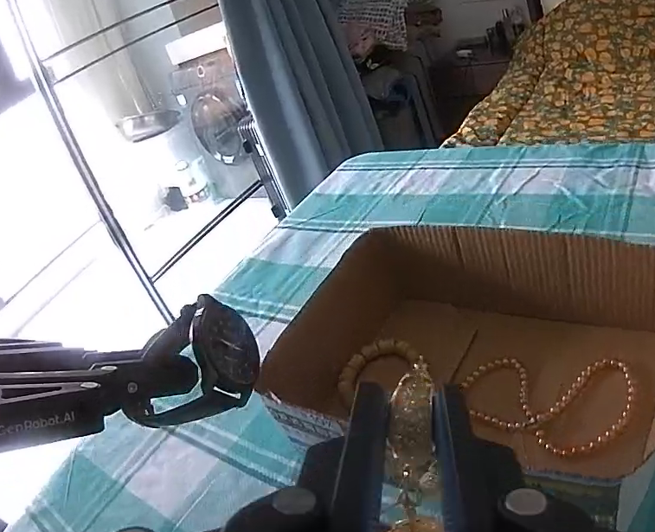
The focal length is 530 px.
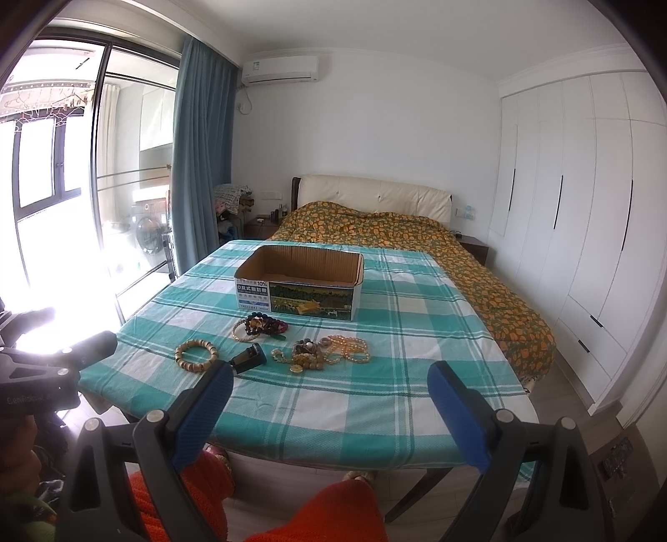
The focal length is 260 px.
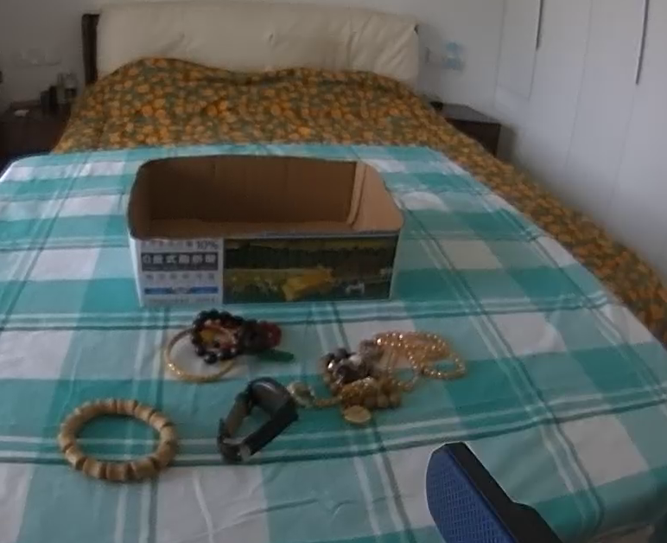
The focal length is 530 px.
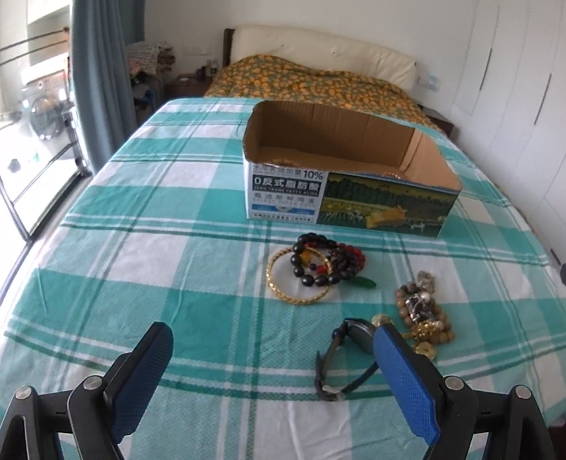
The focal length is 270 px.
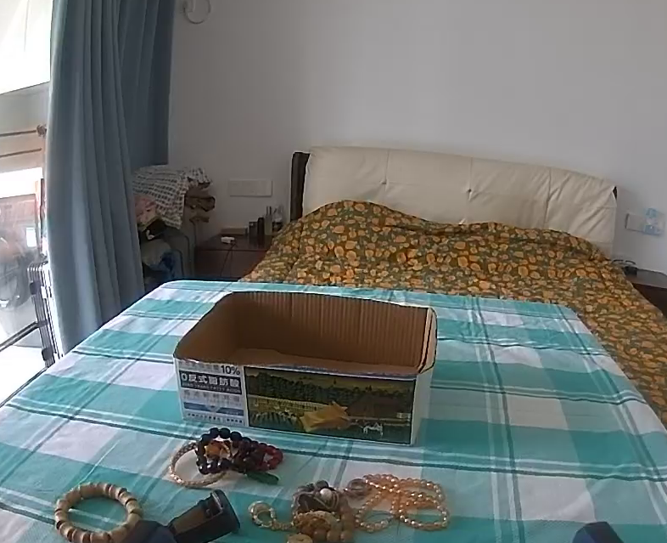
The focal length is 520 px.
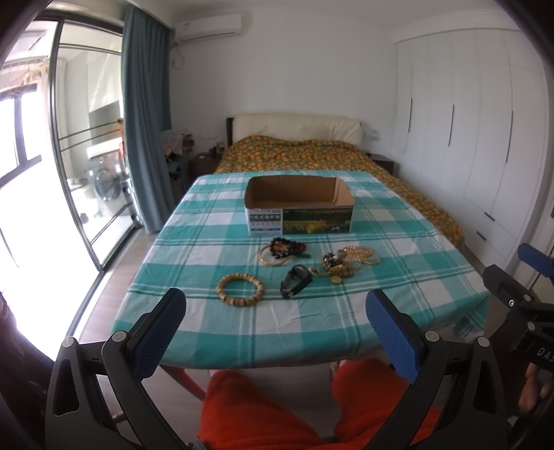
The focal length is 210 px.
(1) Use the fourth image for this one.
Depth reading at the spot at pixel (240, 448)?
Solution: 15 cm
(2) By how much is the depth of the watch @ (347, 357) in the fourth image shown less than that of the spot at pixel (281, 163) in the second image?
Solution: 238 cm
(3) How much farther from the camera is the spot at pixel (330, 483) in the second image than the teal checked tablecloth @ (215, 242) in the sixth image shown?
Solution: 27 cm
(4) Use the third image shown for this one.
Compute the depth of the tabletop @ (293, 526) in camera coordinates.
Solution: 33 cm
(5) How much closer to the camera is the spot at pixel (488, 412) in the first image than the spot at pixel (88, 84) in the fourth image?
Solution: 79 cm
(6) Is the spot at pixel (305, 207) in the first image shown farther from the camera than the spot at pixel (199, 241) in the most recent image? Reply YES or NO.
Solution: YES
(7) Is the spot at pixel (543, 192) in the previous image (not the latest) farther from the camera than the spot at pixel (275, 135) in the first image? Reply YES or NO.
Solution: YES
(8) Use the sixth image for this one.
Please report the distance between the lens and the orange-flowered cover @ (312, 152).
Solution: 230 cm
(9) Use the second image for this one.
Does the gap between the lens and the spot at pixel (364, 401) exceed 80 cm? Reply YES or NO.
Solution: NO
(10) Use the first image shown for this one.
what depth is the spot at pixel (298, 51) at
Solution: 185 cm
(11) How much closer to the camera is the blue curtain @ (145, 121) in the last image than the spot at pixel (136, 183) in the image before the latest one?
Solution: 118 cm
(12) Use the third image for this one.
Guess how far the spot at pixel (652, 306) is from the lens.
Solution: 130 cm
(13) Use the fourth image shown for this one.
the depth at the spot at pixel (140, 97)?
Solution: 176 cm
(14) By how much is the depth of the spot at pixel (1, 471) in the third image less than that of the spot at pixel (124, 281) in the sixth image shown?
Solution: 103 cm
